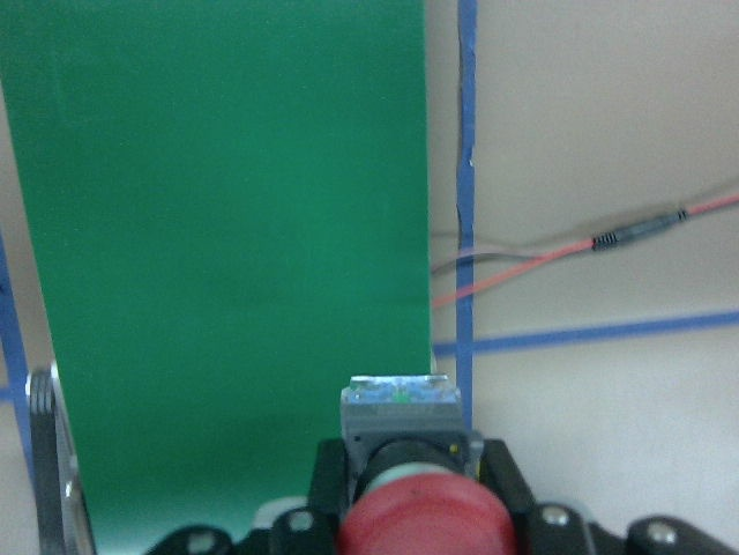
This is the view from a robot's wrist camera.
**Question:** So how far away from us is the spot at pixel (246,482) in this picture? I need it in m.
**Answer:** 0.230

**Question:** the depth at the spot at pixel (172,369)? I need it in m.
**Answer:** 0.214

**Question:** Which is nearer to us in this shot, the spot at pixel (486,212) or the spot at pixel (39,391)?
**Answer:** spot at pixel (39,391)

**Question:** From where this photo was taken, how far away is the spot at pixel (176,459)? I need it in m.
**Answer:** 0.222

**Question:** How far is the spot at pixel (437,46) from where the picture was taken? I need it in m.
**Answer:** 0.270

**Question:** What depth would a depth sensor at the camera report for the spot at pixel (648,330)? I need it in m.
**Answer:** 0.326

